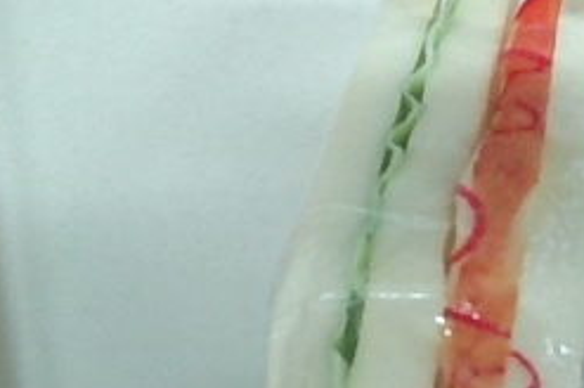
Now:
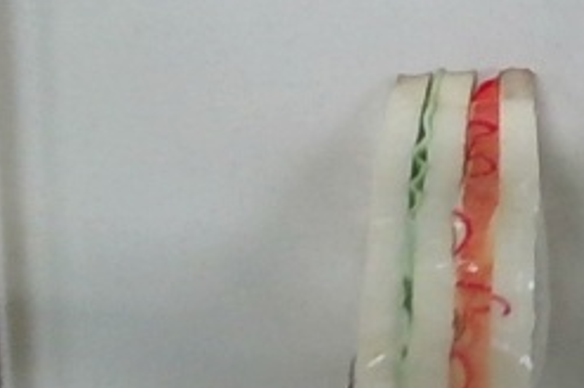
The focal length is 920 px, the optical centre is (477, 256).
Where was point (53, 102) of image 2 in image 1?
out of view
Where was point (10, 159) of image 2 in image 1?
out of view
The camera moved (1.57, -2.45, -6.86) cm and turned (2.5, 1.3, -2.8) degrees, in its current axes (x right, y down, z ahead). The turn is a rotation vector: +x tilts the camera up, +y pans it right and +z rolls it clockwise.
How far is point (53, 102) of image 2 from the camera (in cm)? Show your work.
In image 1: out of view, so can't triangulate
Depth ≈ 31.5 cm
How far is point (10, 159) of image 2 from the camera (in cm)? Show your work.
In image 1: out of view, so can't triangulate
Depth ≈ 31.9 cm
